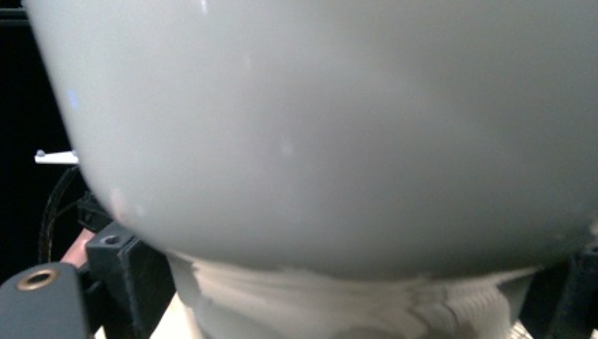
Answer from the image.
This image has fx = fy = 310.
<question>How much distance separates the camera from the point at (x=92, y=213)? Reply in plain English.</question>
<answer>The point at (x=92, y=213) sits 335 mm from the camera.</answer>
